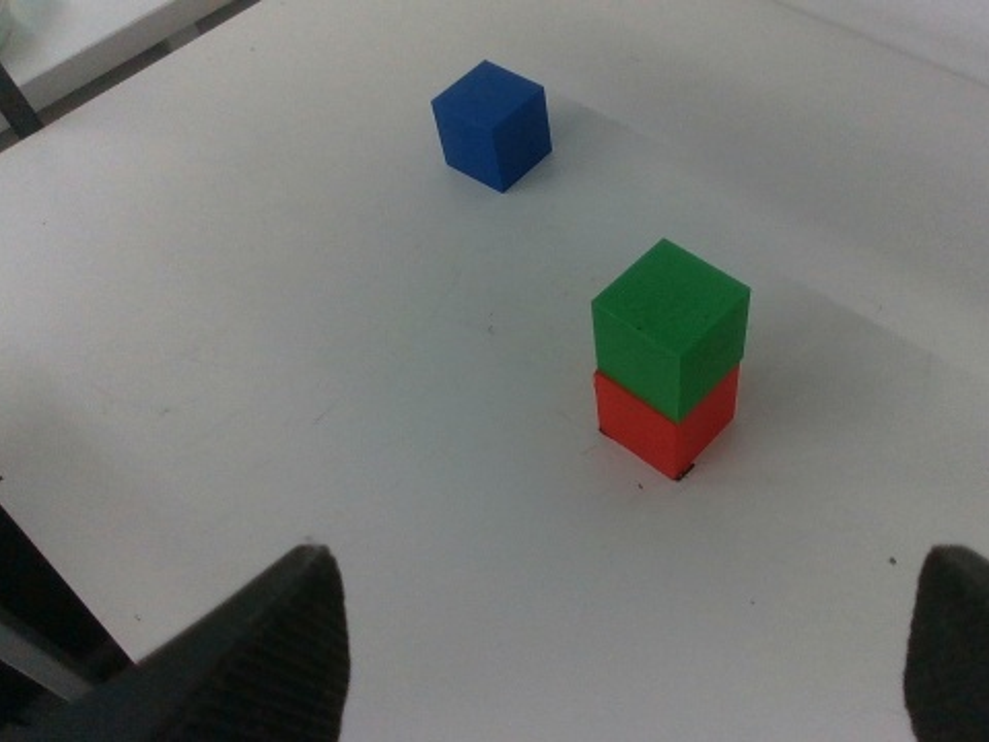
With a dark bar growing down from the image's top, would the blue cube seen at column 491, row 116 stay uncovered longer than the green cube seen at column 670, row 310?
No
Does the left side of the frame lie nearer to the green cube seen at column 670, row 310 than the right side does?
No
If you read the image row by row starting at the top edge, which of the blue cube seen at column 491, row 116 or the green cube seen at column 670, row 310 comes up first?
The blue cube
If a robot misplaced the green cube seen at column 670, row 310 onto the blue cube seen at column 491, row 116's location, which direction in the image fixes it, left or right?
Right
